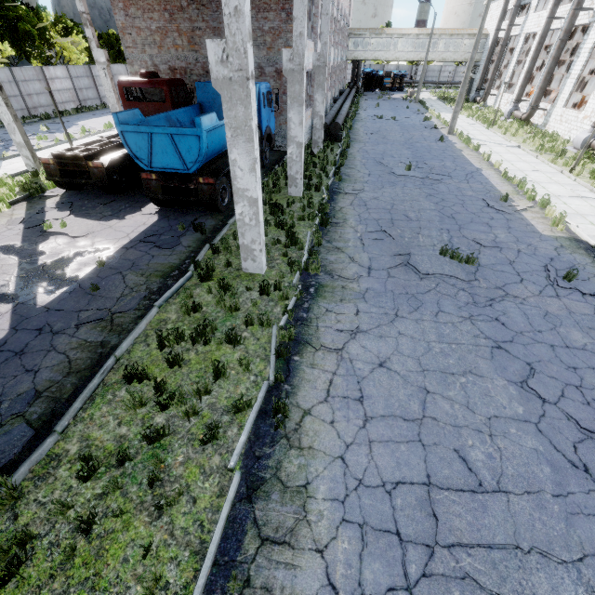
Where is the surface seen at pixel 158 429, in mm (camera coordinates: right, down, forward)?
(-2082, 1971, 4457)

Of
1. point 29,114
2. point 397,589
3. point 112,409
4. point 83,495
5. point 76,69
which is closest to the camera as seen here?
point 397,589

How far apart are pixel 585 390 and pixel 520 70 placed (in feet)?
134

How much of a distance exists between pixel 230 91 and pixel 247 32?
3.10ft

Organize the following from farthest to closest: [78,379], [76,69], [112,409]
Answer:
1. [76,69]
2. [78,379]
3. [112,409]

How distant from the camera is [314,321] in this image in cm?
672

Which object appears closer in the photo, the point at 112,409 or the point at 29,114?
the point at 112,409

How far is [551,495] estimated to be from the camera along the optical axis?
13.5 feet

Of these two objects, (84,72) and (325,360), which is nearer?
(325,360)

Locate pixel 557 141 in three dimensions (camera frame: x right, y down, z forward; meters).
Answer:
(18.19, -10.90, 20.83)

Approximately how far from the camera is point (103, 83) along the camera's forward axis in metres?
17.9

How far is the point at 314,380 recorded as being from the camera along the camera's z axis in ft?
18.1

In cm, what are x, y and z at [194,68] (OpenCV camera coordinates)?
(-595, -1326, 1722)

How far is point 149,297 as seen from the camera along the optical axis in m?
7.32

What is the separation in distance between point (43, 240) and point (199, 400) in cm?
854

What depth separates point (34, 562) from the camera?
3.49 metres

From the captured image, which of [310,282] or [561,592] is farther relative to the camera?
[310,282]

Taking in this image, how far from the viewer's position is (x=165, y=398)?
5180 millimetres

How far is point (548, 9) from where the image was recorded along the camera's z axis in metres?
27.4

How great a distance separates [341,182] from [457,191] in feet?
17.2

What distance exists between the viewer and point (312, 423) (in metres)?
4.86

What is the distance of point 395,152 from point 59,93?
1263 inches

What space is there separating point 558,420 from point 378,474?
328 cm
